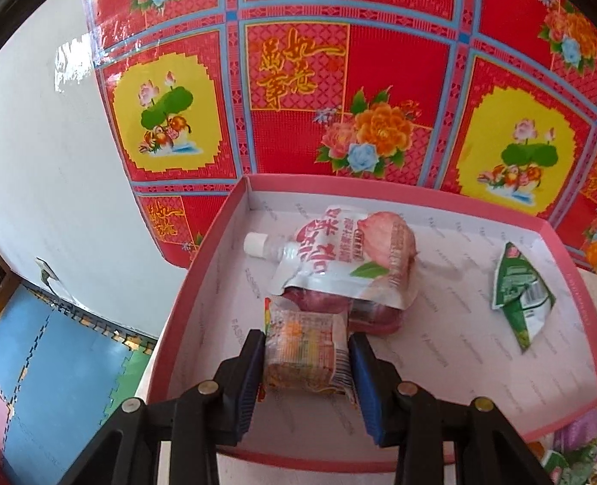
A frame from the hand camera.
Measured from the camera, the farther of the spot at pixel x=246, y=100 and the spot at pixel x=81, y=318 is the spot at pixel x=81, y=318.
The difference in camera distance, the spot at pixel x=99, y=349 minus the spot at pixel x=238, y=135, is 47 centimeters.
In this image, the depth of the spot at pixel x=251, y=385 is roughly 8 centimeters.
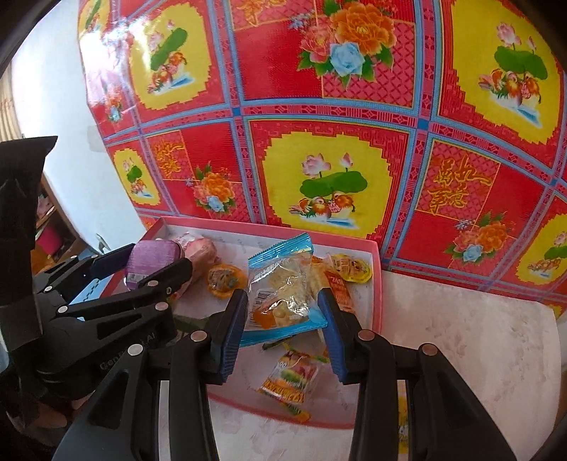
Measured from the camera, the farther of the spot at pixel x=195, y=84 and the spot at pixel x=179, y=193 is the spot at pixel x=179, y=193.
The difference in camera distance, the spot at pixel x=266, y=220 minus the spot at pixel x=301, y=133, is 8 centimeters.
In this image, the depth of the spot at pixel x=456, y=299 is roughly 17 centimeters.
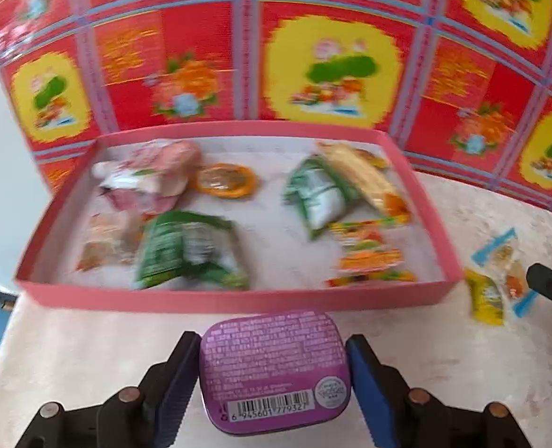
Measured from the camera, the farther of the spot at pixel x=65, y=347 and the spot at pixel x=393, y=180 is the spot at pixel x=393, y=180.
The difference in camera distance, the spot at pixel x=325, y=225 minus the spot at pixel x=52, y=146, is -7 centimeters.
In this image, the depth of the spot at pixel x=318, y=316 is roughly 11 centimeters.
